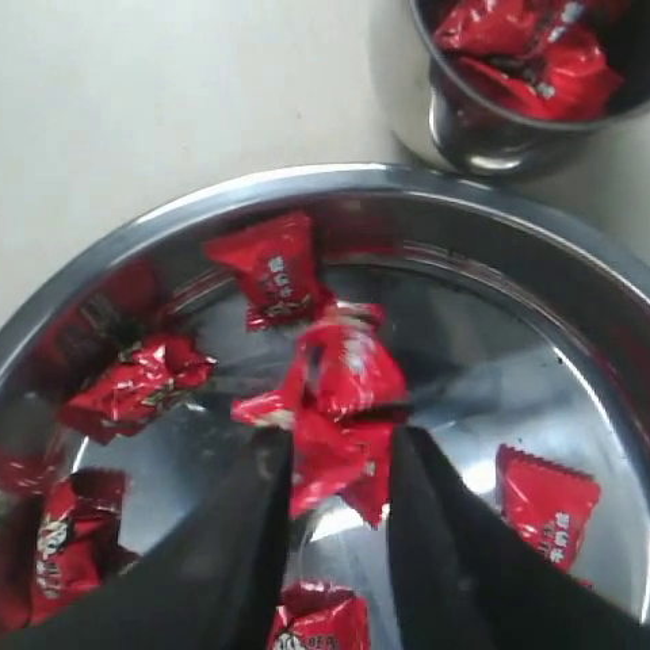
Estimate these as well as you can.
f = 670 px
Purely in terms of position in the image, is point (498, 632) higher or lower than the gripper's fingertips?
Lower.
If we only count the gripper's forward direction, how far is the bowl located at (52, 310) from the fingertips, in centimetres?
5.5 centimetres.
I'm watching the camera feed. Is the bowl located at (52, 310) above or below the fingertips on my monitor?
Above.
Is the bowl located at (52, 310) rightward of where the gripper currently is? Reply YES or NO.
NO.
